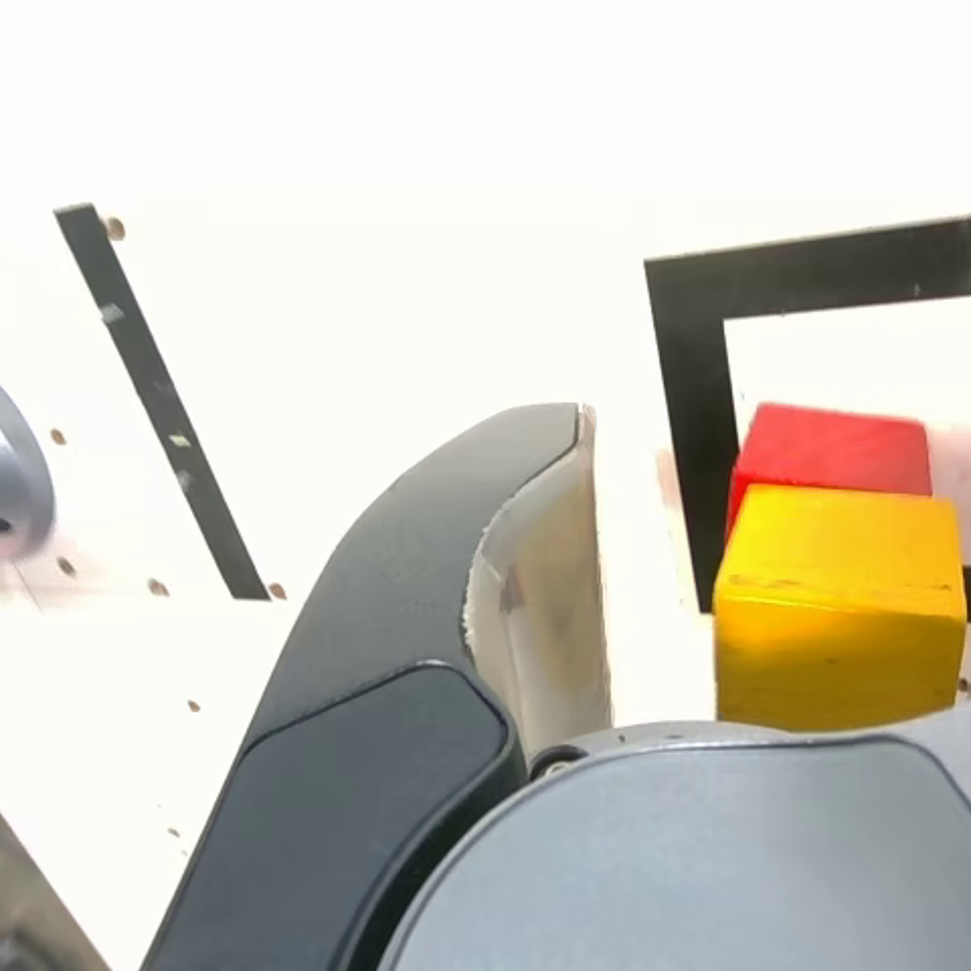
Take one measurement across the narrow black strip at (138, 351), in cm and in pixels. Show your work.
Real span ≈ 14.8 cm
Edge pixels: (72, 206), (250, 597)
Span in pixels = √((250 − 72)² + (597 − 206)²) = 430 px
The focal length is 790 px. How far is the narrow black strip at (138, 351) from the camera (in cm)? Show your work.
Depth = focal length × real span / span in pixels = 790 × 14.8 / 430 = 27.2 cm
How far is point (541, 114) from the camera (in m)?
0.187
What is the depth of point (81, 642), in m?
0.365
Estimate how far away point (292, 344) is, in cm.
24.3
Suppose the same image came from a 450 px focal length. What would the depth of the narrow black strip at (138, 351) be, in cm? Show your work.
Depth = focal length × real span / span in pixels = 450 × 14.8 / 430 = 15.5 cm
